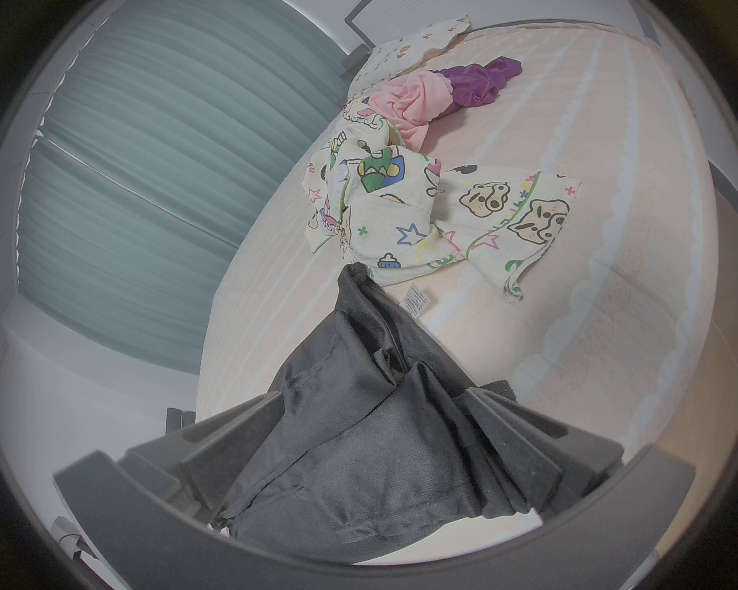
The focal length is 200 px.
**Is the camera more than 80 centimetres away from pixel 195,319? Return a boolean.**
true

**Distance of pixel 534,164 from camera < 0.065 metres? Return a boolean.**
false

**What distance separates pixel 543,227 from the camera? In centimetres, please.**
about 11.1 centimetres

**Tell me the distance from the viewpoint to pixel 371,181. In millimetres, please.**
about 158 millimetres

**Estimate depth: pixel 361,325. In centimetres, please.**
about 17.2 centimetres

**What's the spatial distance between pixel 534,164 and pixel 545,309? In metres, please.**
about 0.140 metres

